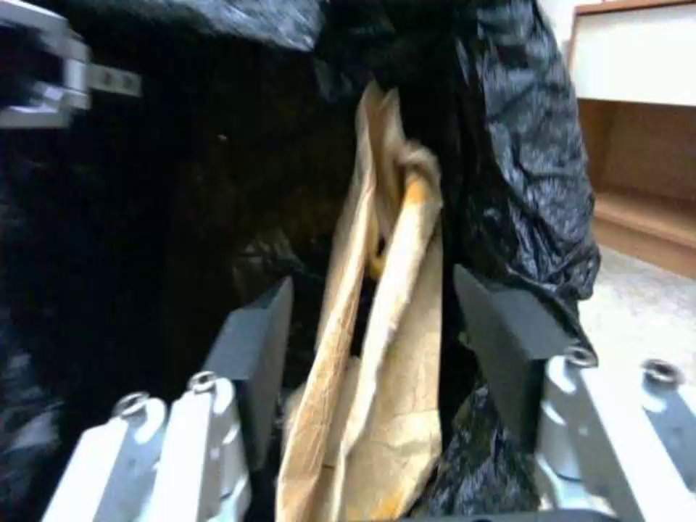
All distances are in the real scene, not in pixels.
- line length the point at (625, 177) to the point at (655, 251): 268mm
- the point at (625, 177) distance from viewpoint: 1040mm
- closer: the point at (568, 22) or the point at (669, 319): The point at (669, 319)
- spatial distance the point at (568, 22) to the point at (657, 162): 407mm
- the point at (655, 251) distance from lens: 844mm
